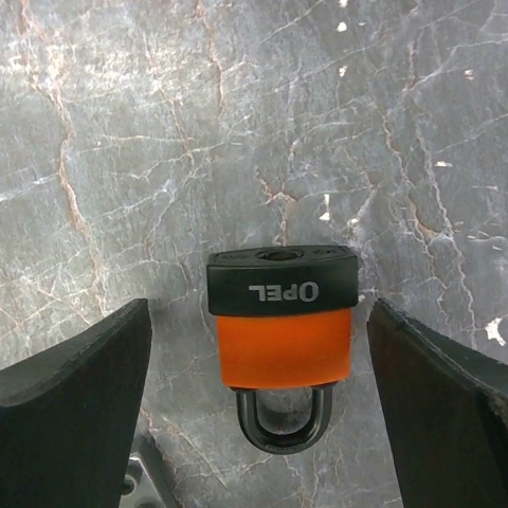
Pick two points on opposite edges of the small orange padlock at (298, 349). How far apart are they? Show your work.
Physical size: about 4.0 cm
Opposite edges: (218, 349), (349, 349)
Size in pixels = 349 - 218 = 131 px
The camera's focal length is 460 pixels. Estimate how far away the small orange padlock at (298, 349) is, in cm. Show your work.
Depth = focal length * physical size / size in pixels = 460 * 4.0 / 131 = 14.0 cm
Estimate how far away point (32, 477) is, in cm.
7.3
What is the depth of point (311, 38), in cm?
14.6
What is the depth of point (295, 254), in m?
0.14
